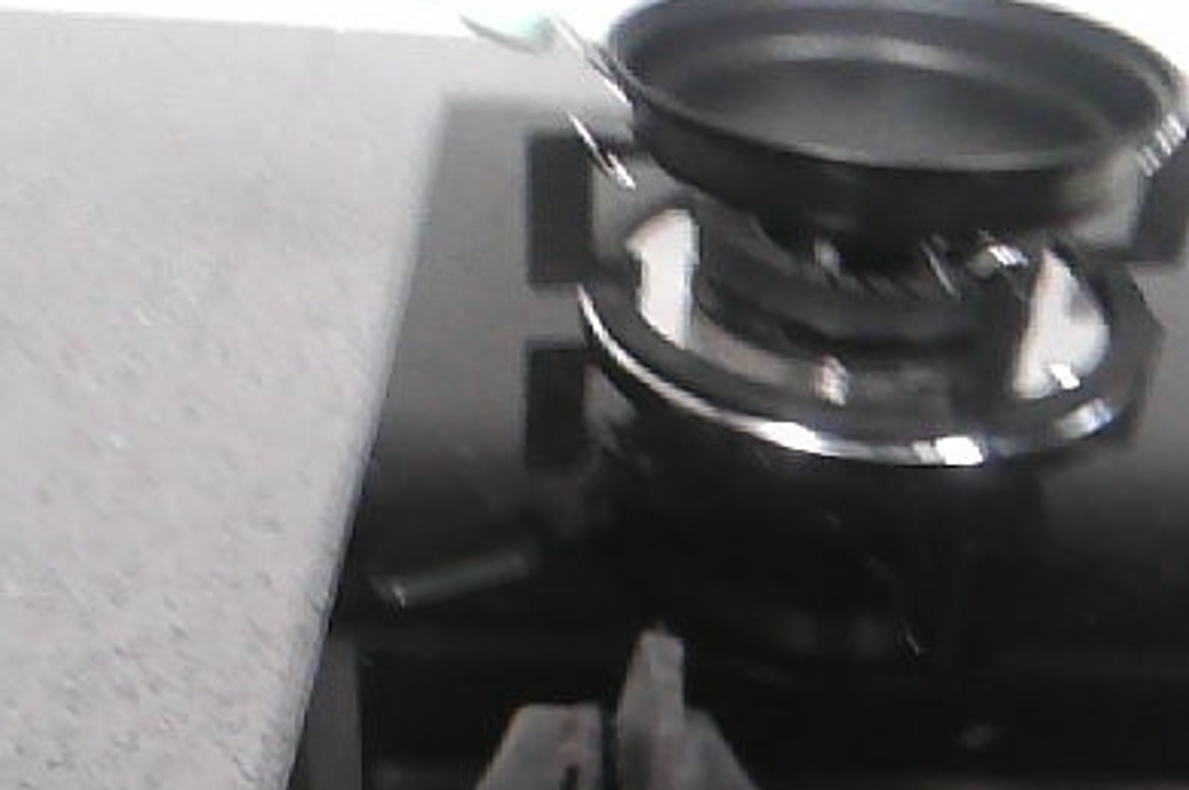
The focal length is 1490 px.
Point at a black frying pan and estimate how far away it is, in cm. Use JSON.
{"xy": [859, 110], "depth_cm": 47.2}
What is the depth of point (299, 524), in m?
0.38
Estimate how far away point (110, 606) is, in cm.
35.1
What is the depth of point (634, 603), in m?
0.36
